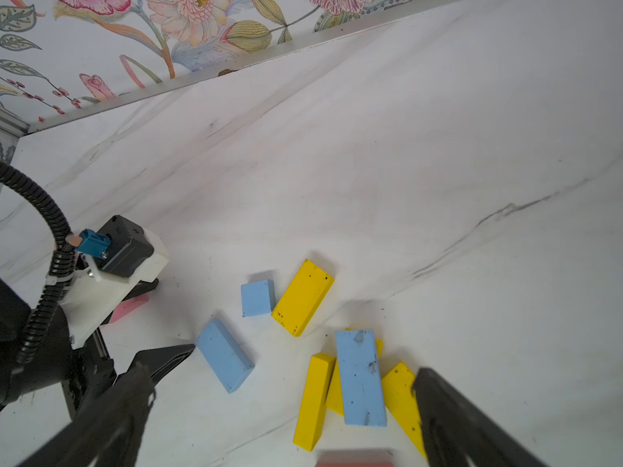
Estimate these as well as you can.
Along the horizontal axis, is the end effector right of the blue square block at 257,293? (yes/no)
Yes

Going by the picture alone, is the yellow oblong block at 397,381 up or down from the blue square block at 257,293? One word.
down

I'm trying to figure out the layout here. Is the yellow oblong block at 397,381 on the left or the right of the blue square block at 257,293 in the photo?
right

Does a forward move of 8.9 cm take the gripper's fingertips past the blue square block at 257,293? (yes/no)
No

